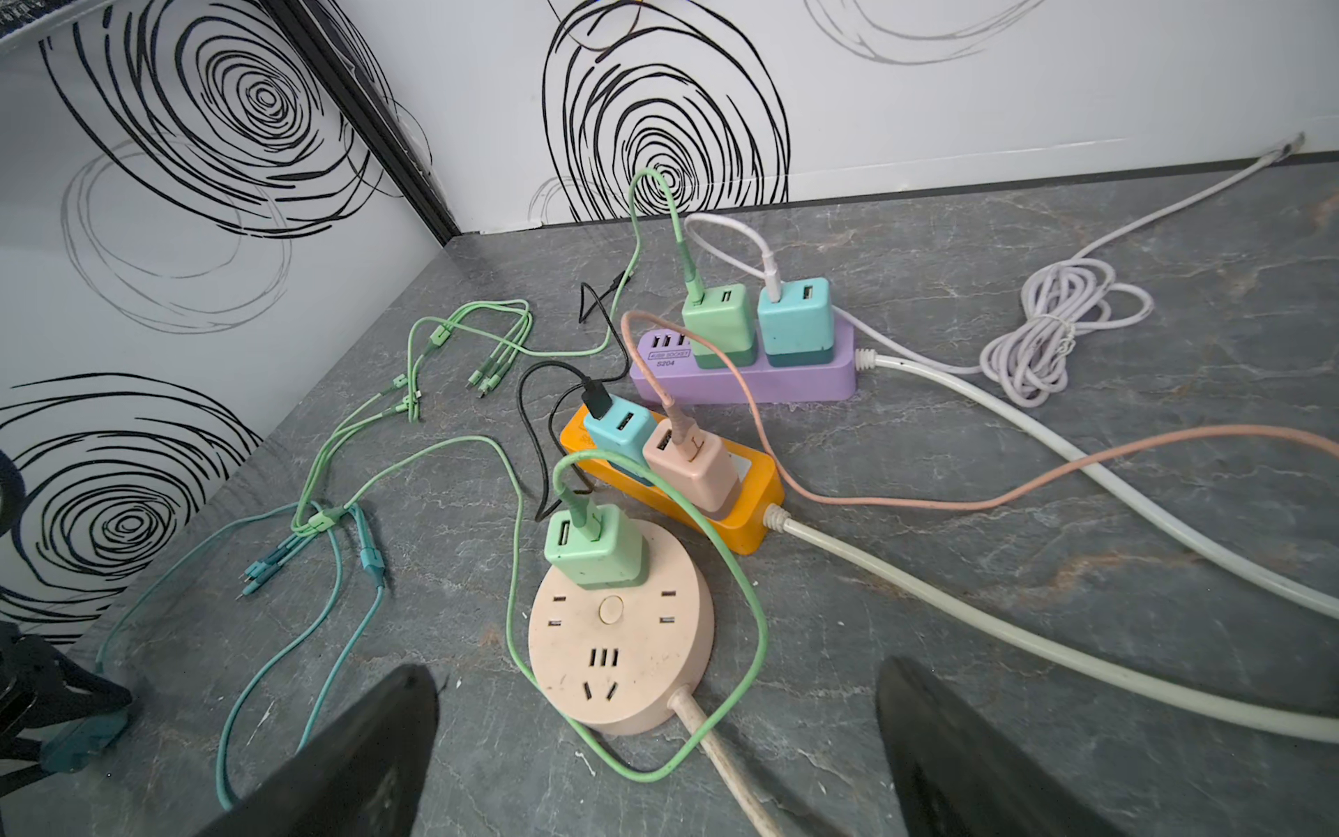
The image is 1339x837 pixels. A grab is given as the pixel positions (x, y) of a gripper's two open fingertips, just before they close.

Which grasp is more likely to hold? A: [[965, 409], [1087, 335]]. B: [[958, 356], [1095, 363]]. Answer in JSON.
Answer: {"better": "B", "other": "finger_hits_object"}

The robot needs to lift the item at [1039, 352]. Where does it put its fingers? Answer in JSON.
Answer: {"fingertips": [[983, 324], [1127, 358]]}

